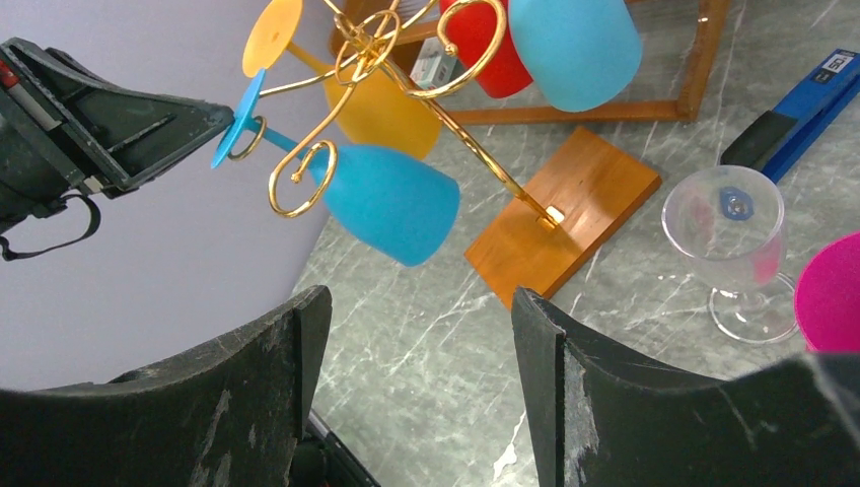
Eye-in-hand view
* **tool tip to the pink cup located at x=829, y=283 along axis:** 49 mm
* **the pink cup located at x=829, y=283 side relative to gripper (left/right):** right
